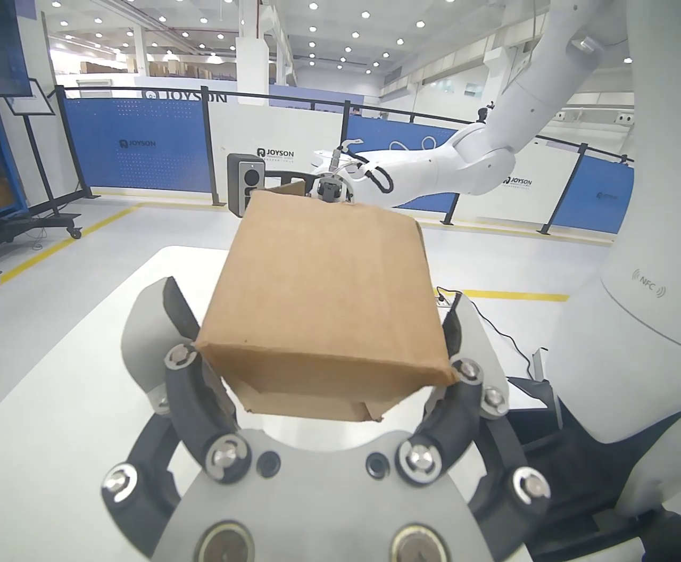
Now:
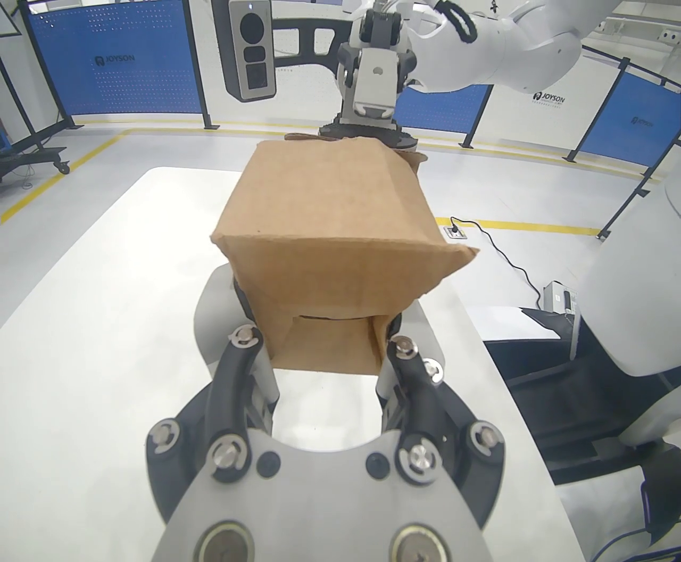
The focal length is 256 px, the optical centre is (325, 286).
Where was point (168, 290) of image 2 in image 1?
hidden
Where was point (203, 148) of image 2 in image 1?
[210, 222]
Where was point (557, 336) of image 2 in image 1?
[544, 405]
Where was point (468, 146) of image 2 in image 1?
[448, 223]
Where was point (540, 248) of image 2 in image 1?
[525, 316]
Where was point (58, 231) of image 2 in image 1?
[60, 292]
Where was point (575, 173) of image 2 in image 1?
[550, 244]
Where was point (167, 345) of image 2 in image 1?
hidden
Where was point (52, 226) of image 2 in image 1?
[55, 287]
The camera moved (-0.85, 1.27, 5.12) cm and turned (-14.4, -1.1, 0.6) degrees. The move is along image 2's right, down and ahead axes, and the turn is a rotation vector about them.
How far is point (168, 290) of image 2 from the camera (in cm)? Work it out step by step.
In image 1: hidden, so can't triangulate
Depth ≈ 33.4 cm
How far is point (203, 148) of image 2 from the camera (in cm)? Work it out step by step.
In image 1: (210, 222)
Lens distortion: small
With the camera's turn undone = (210, 222) rotated by (14.4, 1.1, -0.6) degrees = (203, 150)
Parallax in y = 150 − 148 = 2 px, too small to triangulate
Depth ≈ 224.4 cm
